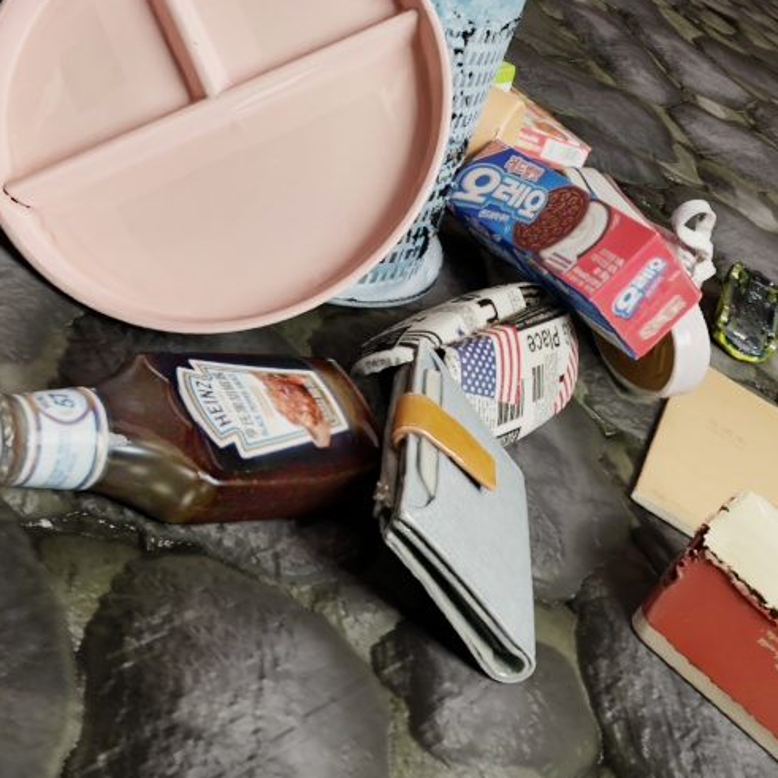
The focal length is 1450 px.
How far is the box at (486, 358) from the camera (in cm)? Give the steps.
Edges: (391, 325), (564, 408)
Real span ≈ 10.3 cm
Span in pixels = √((564 - 391)² + (408 - 325)²) = 192 px
Depth = focal length · real span / span in pixels = 1450 · 10.3 / 192 = 77.8 cm
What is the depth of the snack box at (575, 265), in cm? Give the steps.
Edges: (467, 158), (677, 323)
Real span ≈ 16.1 cm
Span in pixels = √((677 - 467)² + (323 - 158)²) = 267 px
Depth = focal length · real span / span in pixels = 1450 · 16.1 / 267 = 87.4 cm
